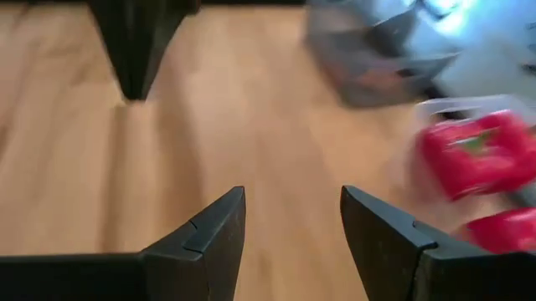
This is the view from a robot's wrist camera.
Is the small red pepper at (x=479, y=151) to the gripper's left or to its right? right
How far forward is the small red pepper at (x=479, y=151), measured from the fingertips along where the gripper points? 10.9 cm
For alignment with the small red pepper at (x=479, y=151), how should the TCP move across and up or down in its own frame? right 15.7 cm; down 2.1 cm
